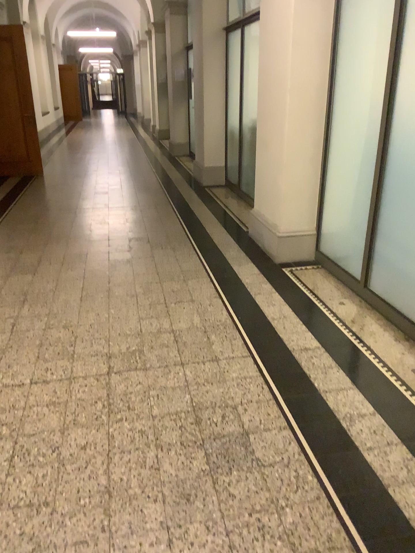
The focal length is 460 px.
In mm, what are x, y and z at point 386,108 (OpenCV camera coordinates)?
(1118, -1045, 2881)

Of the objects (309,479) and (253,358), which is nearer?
(309,479)

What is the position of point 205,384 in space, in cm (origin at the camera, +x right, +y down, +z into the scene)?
(-2, 58, 242)

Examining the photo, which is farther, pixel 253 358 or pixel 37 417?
pixel 253 358

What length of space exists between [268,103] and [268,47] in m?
0.40

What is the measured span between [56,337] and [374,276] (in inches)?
85.9

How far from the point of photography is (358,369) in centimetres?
253

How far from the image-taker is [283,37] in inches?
135

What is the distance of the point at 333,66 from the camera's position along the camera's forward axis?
11.8ft

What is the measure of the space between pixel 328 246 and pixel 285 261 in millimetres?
389

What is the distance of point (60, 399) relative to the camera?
7.57 ft

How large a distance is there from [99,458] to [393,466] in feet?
3.99

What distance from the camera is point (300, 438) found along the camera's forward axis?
2033 mm

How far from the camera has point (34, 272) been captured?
391 cm

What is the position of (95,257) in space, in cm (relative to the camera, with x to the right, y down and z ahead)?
(-104, -16, 422)

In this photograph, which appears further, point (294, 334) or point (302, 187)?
point (302, 187)

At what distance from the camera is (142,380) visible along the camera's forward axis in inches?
96.8

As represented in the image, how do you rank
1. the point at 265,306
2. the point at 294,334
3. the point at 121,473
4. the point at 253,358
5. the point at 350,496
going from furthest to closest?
the point at 265,306 → the point at 294,334 → the point at 253,358 → the point at 121,473 → the point at 350,496

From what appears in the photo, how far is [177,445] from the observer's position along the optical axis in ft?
6.59

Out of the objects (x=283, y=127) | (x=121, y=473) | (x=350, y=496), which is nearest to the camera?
(x=350, y=496)

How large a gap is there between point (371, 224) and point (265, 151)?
47.5 inches

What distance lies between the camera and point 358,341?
2.80 meters

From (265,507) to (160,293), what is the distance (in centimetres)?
198
